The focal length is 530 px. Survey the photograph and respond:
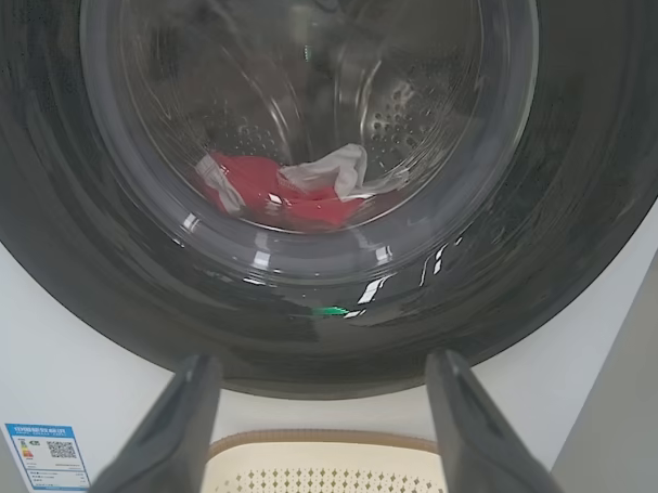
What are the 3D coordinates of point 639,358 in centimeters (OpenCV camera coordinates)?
(55.2, 19.9, 92.7)

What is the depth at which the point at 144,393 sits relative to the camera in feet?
1.52

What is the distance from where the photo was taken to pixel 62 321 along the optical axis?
430 mm

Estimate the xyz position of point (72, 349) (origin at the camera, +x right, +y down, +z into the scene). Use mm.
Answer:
(-220, 88, 442)

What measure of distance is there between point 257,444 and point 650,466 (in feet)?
1.88

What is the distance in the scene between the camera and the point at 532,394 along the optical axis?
504 millimetres

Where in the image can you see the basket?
[323,438]

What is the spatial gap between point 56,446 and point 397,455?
1.104ft

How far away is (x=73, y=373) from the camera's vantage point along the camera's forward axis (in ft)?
1.49

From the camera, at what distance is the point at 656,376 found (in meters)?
0.89

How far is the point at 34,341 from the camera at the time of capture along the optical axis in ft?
1.44

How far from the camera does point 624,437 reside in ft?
2.46

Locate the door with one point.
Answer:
(604, 143)

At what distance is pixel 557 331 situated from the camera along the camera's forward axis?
0.47 meters
